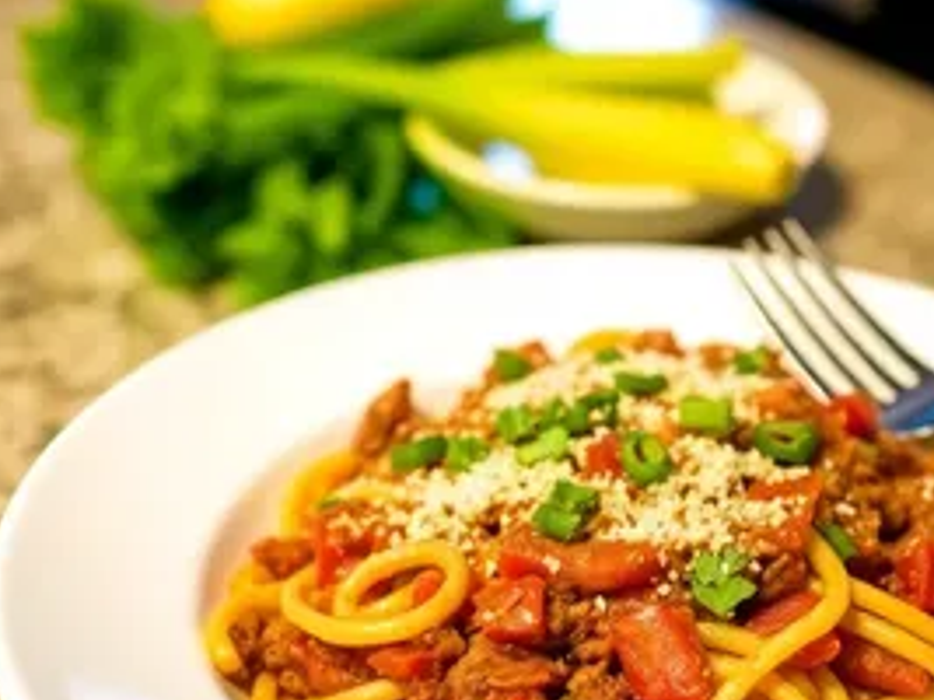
Euclidean distance the surface at (x=704, y=176) to the white plate seen at (x=631, y=201) ... 3 cm
the white plate seen at (x=631, y=201) depth (from camera) ... 105 cm
the surface at (x=432, y=498) vs the surface at (x=173, y=194) closest ... the surface at (x=432, y=498)
greater camera distance (the surface at (x=704, y=176), the surface at (x=281, y=526)) ... the surface at (x=704, y=176)
